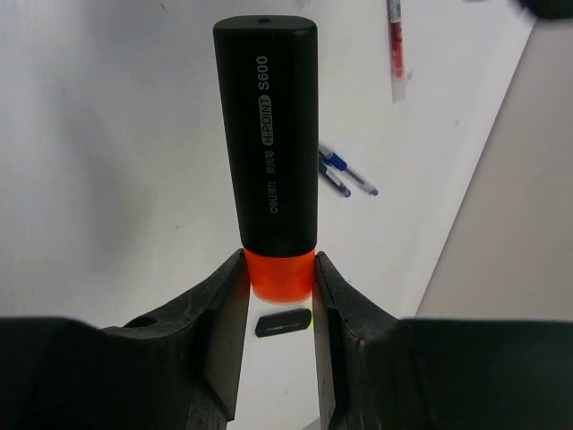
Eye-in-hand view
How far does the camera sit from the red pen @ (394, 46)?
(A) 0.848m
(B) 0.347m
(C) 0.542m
(B)
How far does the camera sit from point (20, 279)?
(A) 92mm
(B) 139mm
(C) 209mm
(C)
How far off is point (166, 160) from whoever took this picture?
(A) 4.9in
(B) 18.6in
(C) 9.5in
(C)
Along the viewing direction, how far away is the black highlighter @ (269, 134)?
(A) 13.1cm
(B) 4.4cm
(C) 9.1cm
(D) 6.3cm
(C)
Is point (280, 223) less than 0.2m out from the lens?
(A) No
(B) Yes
(B)
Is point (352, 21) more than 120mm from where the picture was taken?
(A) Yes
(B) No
(A)
